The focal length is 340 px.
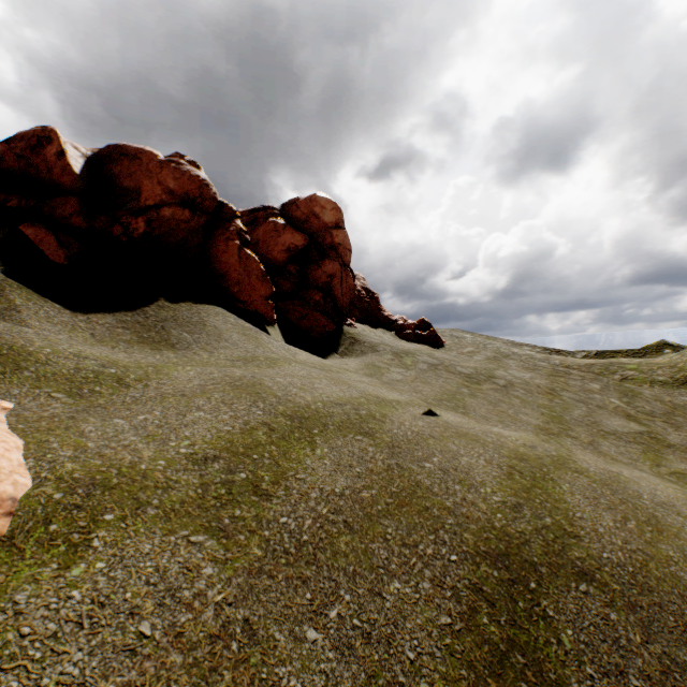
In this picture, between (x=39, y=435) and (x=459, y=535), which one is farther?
(x=459, y=535)

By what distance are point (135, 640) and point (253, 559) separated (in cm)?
109

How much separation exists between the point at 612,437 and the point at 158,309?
1589 centimetres

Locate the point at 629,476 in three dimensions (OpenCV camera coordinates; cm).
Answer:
(740, 343, 889)

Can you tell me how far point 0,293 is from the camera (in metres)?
6.55

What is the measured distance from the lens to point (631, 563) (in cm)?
471

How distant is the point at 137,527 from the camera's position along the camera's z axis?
308 cm

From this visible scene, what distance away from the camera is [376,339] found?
18.8 metres

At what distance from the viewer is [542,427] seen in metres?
12.1

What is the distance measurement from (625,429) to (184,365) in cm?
1623

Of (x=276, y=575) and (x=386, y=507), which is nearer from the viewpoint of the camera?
(x=276, y=575)

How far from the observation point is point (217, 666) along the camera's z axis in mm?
2461

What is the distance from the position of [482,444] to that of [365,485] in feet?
11.0

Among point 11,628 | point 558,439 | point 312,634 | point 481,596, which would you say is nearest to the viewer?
point 11,628

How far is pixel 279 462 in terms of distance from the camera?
15.1 feet

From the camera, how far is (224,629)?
2.67 meters

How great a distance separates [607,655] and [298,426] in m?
4.40

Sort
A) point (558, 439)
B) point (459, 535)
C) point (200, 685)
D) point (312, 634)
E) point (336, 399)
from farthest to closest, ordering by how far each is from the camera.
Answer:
point (558, 439)
point (336, 399)
point (459, 535)
point (312, 634)
point (200, 685)

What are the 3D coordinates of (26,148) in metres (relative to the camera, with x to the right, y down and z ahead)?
(-9.45, -5.80, 10.23)

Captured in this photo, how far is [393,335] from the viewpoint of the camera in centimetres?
2208

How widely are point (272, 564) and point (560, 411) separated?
14613 millimetres

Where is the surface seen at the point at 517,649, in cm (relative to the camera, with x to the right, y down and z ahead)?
(170, 298, 334)
